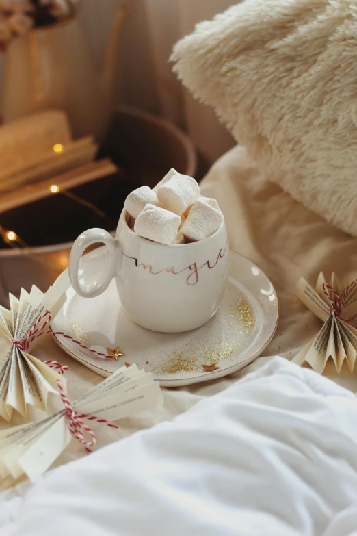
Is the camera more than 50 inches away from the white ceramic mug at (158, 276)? No.
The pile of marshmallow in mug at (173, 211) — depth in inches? 25.1 inches.
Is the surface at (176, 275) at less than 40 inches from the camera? Yes.
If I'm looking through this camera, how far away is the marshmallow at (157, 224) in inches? 24.1 inches.
